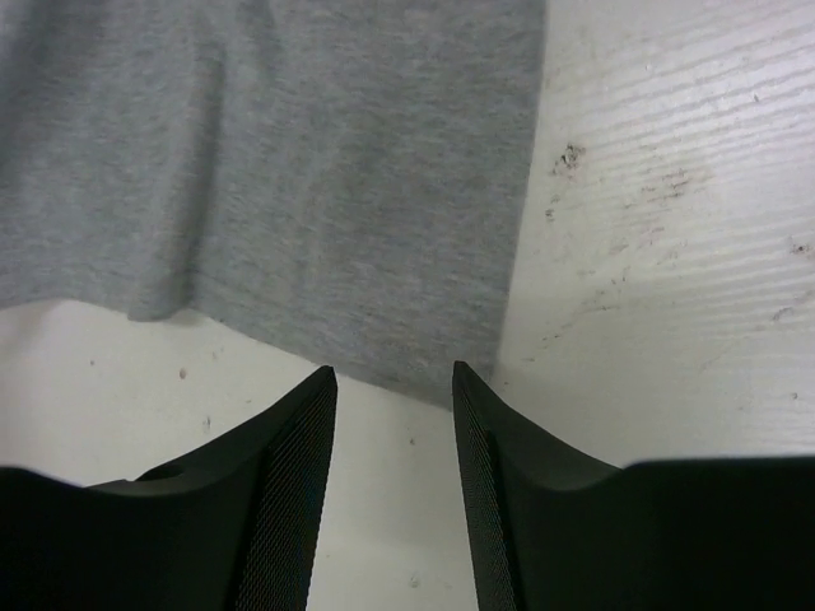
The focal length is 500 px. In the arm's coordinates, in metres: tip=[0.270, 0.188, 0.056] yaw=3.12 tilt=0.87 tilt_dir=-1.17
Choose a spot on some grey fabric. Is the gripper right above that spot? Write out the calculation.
Grey fabric: pixel (298, 171)
Going straight down, the gripper lands at: (442, 352)
Gap right in the image: about -0.059 m
Gap up in the image: about 0.070 m
Image right, in the arm's axes = (cos(yaw), sin(yaw)) = (cos(3.12), sin(3.12)) = (-1.000, 0.022)
Image up, in the arm's axes = (-sin(yaw), cos(yaw)) = (-0.022, -1.000)
Move = gap right * image right + gap up * image up = -0.059 * (-1.000, 0.022) + 0.070 * (-0.022, -1.000) = (0.057, -0.071) m
New position = tip + move = (0.270, 0.188) + (0.057, -0.071) = (0.327, 0.117) m
Distance to move = sqrt(0.057^2 + (-0.071)^2) = 0.091 m
Lined up (within 0.02 m)? 0.091 >= 0.02, so no
